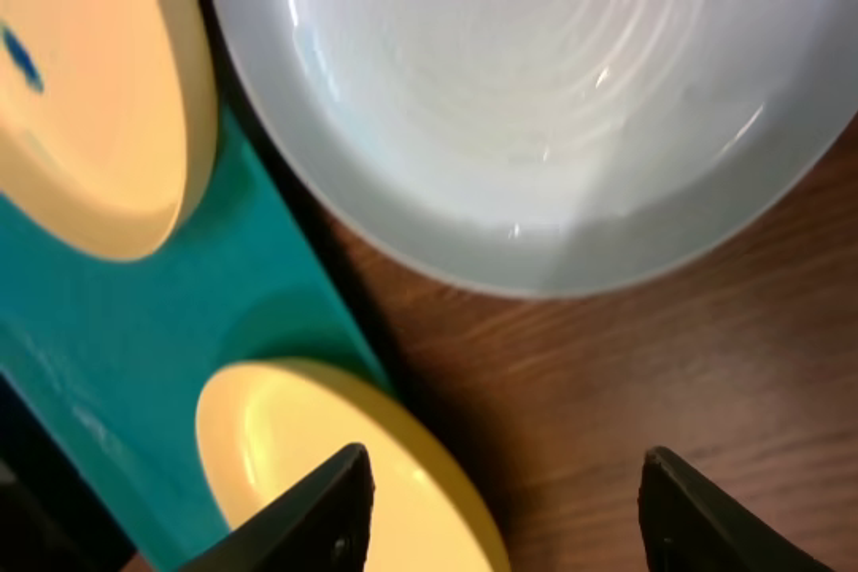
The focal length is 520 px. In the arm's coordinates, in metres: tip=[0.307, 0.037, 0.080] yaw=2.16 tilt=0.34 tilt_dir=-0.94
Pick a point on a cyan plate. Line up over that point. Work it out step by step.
Cyan plate: at (555, 127)
Where the gripper would land: (587, 298)
Error right in the image ≈ -0.016 m
Error up in the image ≈ 0.049 m
Image right, in the arm's axes = (cos(yaw), sin(yaw)) = (cos(2.16), sin(2.16)) = (-0.556, 0.831)
Image up, in the arm's axes = (-sin(yaw), cos(yaw)) = (-0.831, -0.556)
Move = error right × image right + error up × image up = -0.016 × (-0.556, 0.831) + 0.049 × (-0.831, -0.556) = (-0.032, -0.041) m
New position = tip + move = (0.307, 0.037) + (-0.032, -0.041) = (0.275, -0.004) m
Length of the move = √((-0.032)² + (-0.041)²) = 0.052 m
Already lined up (within 0.02 m)? 0.052 ≥ 0.02, so no
